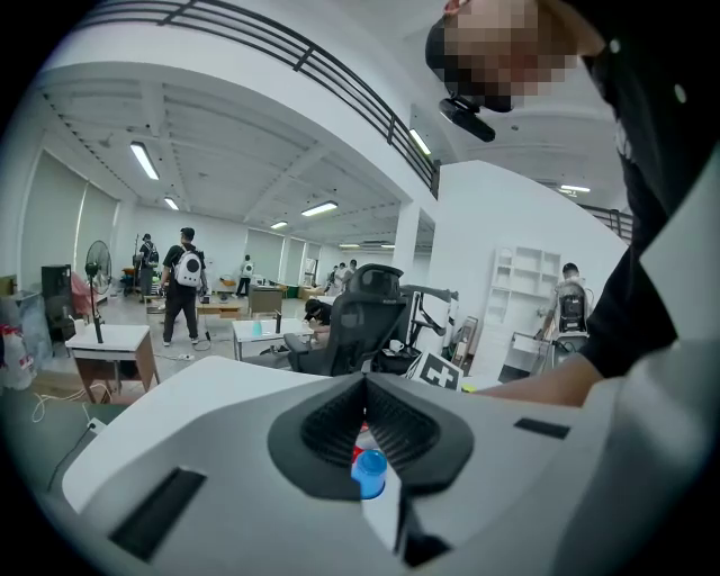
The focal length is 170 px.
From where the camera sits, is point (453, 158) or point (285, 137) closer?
point (285, 137)

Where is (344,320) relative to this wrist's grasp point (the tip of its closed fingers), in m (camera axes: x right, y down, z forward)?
(-0.073, 0.085, 0.636)

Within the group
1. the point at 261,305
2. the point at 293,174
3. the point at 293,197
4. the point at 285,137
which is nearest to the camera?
the point at 285,137

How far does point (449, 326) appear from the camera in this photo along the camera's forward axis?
7.560 feet

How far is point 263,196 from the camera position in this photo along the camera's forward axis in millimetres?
3114

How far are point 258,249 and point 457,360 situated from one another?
589.0 cm

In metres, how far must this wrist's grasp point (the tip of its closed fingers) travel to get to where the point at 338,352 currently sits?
0.765

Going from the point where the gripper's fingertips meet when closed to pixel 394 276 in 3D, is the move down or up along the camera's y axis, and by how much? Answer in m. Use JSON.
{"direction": "up", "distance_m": 0.114}

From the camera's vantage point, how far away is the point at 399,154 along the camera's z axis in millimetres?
2132

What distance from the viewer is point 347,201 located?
10.765 ft

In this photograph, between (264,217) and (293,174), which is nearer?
(293,174)

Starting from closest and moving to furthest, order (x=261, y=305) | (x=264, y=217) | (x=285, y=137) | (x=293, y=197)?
(x=285, y=137) < (x=293, y=197) < (x=261, y=305) < (x=264, y=217)

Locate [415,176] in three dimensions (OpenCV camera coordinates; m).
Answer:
(0.845, -1.700, 2.203)

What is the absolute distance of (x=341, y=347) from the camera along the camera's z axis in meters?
0.818

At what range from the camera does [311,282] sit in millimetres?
5301

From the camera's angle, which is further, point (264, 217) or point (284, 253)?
point (284, 253)

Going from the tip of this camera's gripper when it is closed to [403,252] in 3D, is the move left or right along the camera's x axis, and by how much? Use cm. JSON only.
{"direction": "right", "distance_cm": 64.2}

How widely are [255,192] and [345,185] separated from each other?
6.977ft

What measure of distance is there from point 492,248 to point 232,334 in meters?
4.555

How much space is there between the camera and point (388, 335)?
103.6 cm

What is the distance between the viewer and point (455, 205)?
8.772ft

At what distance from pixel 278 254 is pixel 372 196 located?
3860mm

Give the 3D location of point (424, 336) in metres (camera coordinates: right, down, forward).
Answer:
(0.698, 0.513, 1.710)

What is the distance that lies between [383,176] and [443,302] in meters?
1.626

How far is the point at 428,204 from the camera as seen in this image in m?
2.629

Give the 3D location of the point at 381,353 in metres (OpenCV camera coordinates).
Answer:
(0.191, 0.549, 1.374)

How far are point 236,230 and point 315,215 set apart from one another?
2.844 meters
